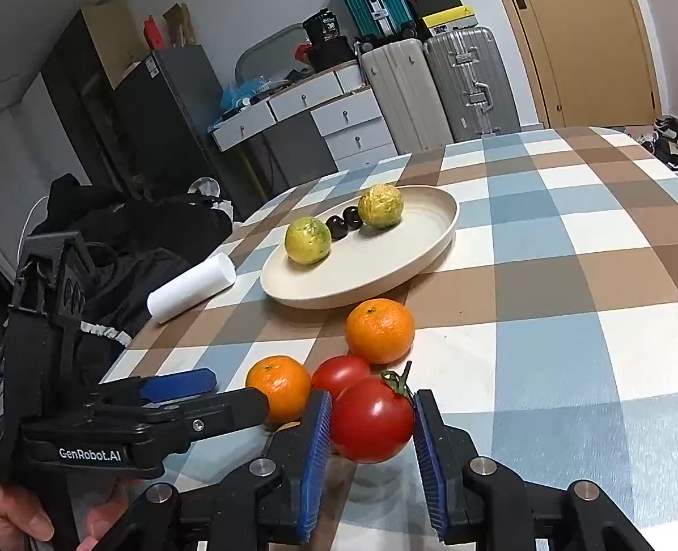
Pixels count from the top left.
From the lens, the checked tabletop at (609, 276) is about 7.0 in away.
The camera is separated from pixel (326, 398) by 4.3 in.
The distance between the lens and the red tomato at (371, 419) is 4.0 in.
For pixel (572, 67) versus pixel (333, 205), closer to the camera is pixel (333, 205).
